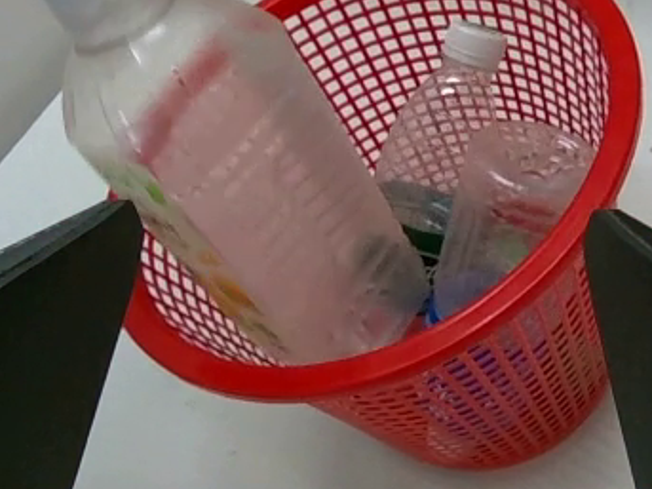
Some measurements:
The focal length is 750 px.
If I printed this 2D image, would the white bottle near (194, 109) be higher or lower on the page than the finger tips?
higher

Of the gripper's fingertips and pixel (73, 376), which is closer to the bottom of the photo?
pixel (73, 376)

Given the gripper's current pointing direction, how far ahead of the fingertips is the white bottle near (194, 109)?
8.3 centimetres

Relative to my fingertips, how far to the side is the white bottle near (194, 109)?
6.1 centimetres to the left

